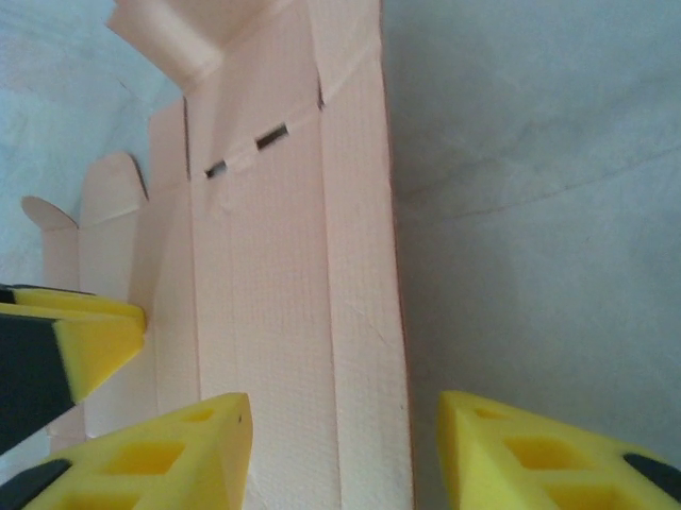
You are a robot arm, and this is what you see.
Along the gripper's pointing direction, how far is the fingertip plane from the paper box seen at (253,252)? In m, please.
0.082 m
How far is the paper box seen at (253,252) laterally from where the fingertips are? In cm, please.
Left 3.4 cm
